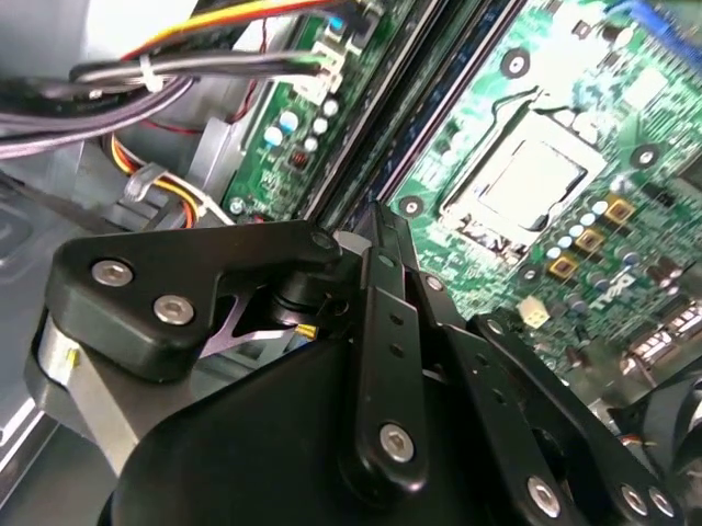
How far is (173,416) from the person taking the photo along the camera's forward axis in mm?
61

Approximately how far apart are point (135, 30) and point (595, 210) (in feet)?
0.732

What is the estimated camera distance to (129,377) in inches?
2.72

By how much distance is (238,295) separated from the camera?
9.7 centimetres

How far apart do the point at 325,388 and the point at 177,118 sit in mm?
179

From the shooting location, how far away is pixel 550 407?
0.098m

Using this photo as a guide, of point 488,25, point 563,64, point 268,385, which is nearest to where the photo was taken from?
point 268,385

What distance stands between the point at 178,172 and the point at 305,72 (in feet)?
0.345

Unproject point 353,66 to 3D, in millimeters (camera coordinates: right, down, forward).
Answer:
(2, -79, 177)

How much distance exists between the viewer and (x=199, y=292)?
78 millimetres

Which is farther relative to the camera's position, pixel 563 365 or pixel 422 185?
pixel 563 365

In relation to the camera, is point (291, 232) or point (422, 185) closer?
point (291, 232)

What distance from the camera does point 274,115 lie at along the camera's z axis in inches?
7.43

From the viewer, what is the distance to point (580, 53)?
17.1 centimetres

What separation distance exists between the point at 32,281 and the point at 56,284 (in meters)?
0.085

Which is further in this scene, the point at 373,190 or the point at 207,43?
the point at 373,190

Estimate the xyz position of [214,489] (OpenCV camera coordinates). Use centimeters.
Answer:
(-1.6, 2.8, 5.2)

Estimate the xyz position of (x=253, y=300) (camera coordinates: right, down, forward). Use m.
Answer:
(-0.025, 0.010, 0.111)

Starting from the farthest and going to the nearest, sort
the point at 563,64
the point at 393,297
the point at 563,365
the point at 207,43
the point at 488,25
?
the point at 563,365, the point at 563,64, the point at 488,25, the point at 207,43, the point at 393,297

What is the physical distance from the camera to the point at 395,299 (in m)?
0.101

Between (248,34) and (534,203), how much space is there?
0.146 m

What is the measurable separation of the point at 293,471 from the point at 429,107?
0.154 metres

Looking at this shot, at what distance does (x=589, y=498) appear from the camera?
79 mm
